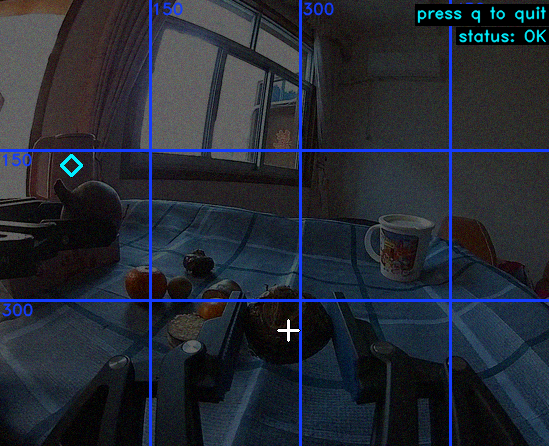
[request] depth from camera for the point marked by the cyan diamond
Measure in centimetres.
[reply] 44.3 cm
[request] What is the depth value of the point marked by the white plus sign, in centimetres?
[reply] 9.7 cm
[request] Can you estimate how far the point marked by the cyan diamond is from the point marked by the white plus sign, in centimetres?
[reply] 62.2 cm
